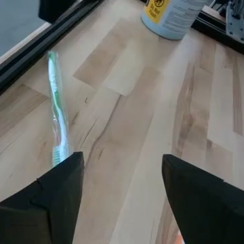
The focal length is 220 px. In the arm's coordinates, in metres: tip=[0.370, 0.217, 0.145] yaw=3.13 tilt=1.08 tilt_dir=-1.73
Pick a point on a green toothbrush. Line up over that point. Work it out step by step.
Green toothbrush: pixel (58, 114)
Where the gripper would land: (80, 231)
Gap right in the image ≈ -0.036 m
Gap up in the image ≈ 0.119 m
Image right, in the arm's axes = (cos(yaw), sin(yaw)) = (cos(3.13), sin(3.13)) = (-1.000, 0.012)
Image up, in the arm's axes = (-sin(yaw), cos(yaw)) = (-0.012, -1.000)
Move = gap right · image right + gap up · image up = -0.036 · (-1.000, 0.012) + 0.119 · (-0.012, -1.000) = (0.035, -0.119) m
Goal = tip + move = (0.370, 0.217) + (0.035, -0.119) = (0.405, 0.098) m
Distance to move = √(0.035² + (-0.119)²) = 0.124 m
Lined up already (within 0.02 m)? 0.124 ≥ 0.02, so no
